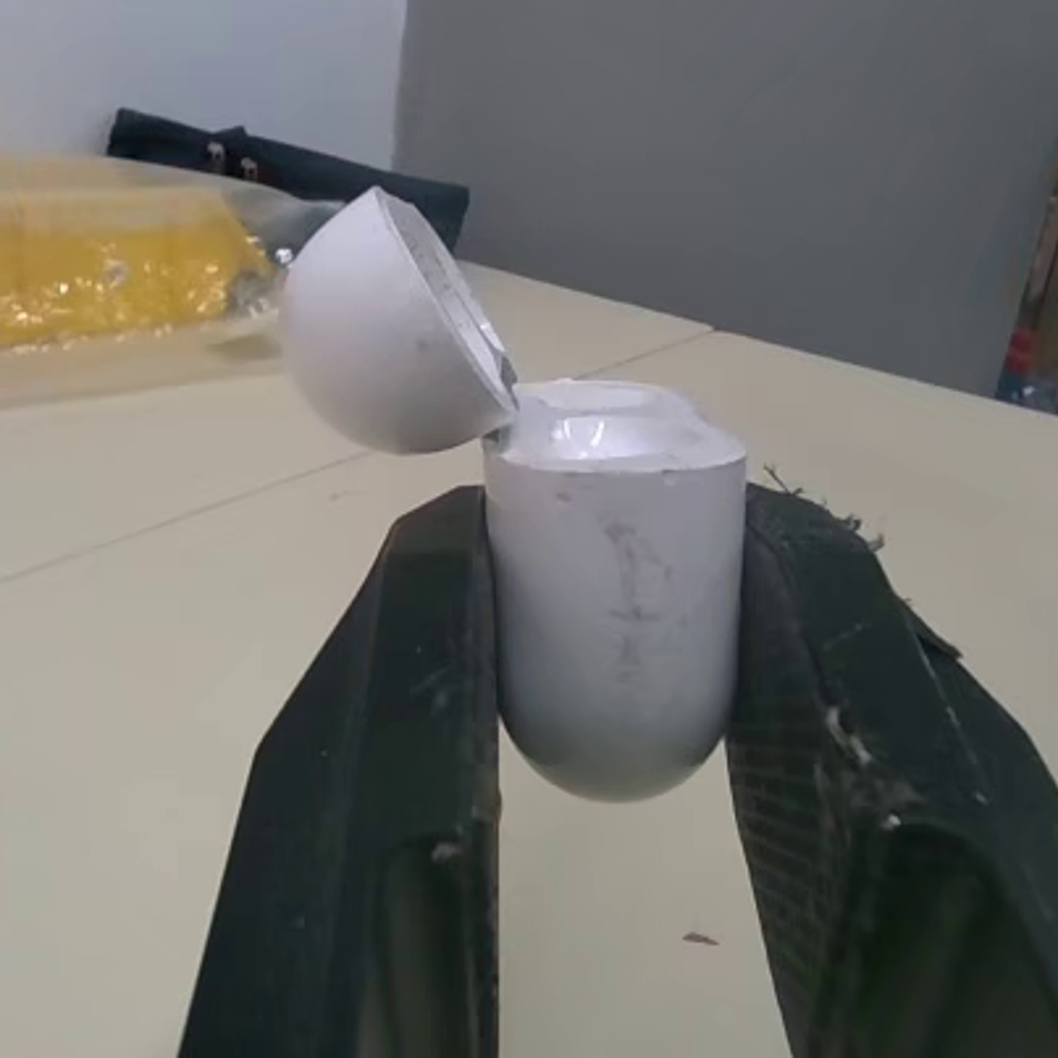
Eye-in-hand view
Input: What is the distance between the camera and the lid at (389, 342)?
A. 1.6cm
B. 7.9cm
C. 4.7cm
D. 2.7cm
Output: B
Input: How wide does the lid at (389, 342) measure?
A. 6.1cm
B. 1.6cm
C. 3.2cm
Output: B
